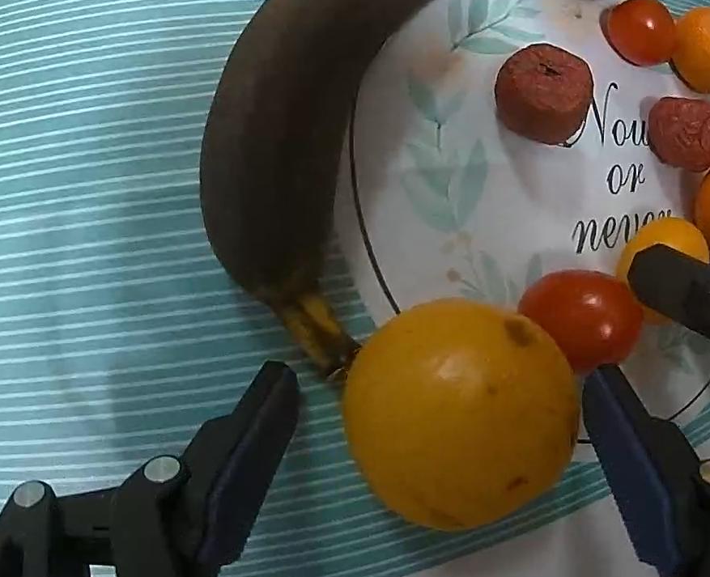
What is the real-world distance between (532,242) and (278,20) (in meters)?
0.099

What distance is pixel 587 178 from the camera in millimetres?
154

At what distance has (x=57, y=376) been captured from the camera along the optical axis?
0.378 ft

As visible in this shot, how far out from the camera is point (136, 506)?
2.78 inches

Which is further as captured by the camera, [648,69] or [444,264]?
[648,69]

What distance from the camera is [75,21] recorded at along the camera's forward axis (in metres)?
0.121

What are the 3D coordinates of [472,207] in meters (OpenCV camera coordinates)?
(0.035, -0.024, 0.143)

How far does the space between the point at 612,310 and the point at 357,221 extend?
72 millimetres

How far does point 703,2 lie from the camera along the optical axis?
184mm

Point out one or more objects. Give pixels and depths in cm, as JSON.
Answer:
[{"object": "tablecloth", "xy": [35, 150], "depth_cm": 11.7}]

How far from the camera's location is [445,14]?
0.483ft

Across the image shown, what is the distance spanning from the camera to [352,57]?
11.3 cm

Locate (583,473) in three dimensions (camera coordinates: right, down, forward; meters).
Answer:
(0.073, 0.063, 0.145)

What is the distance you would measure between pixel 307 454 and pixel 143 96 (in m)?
0.108

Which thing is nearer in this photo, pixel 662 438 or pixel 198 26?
pixel 662 438

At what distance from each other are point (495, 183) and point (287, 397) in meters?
0.089

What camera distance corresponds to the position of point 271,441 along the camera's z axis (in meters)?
0.099

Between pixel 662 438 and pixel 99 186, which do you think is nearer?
pixel 662 438
